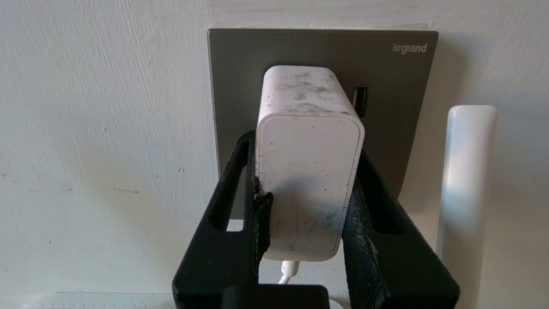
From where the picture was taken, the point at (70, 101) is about 136 mm away.
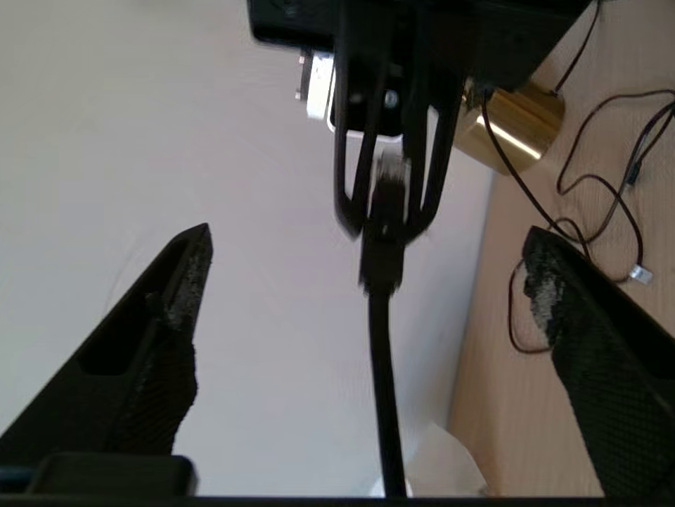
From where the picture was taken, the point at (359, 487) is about 474 mm away.
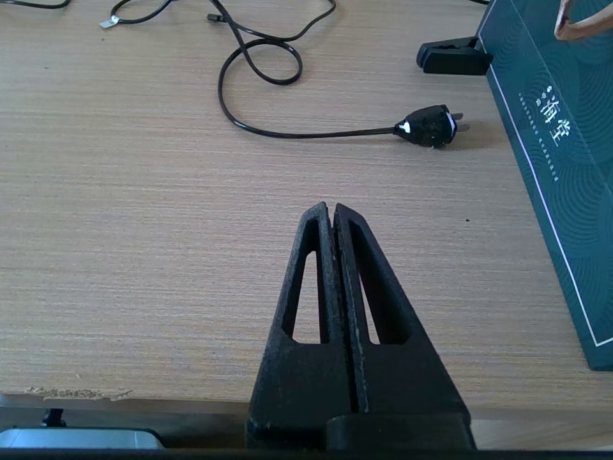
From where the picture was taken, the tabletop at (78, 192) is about 285 mm away.
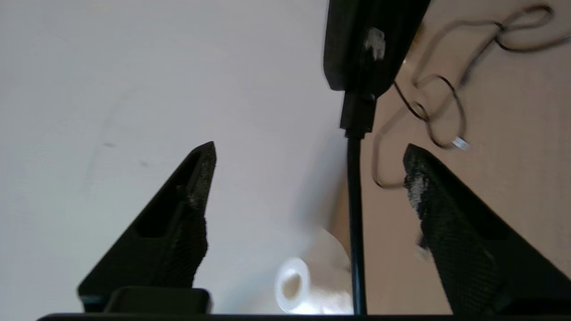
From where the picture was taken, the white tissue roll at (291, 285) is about 409 mm away.
